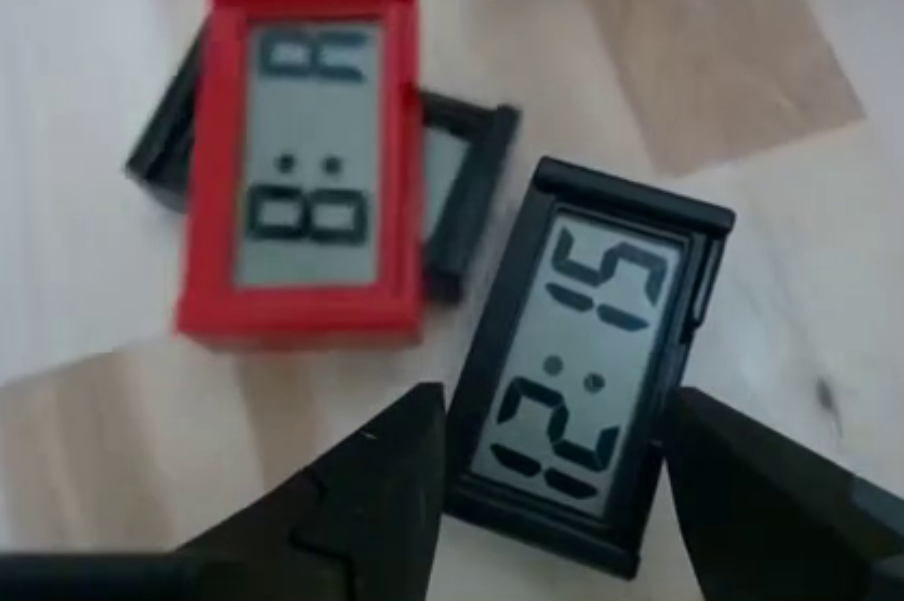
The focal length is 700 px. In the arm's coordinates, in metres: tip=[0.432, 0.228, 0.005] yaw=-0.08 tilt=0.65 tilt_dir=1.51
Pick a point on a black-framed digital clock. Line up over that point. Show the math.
Black-framed digital clock: pixel (580, 366)
Going straight down, the gripper lands at: (553, 416)
Offset right in the image ≈ 0.005 m
Offset up in the image ≈ 0.008 m
Image right, in the arm's axes = (cos(yaw), sin(yaw)) = (cos(-0.08), sin(-0.08)) = (0.997, -0.080)
Image up, in the arm's axes = (-sin(yaw), cos(yaw)) = (0.080, 0.997)
Move = offset right × image right + offset up × image up = 0.005 × (0.997, -0.080) + 0.008 × (0.080, 0.997) = (0.006, 0.008) m
Target = tip + move = (0.432, 0.228) + (0.006, 0.008) = (0.438, 0.236) m
Distance to move = √(0.006² + 0.008²) = 0.010 m
Lined up before the move (within 0.02 m)? 0.010 < 0.02, so yes
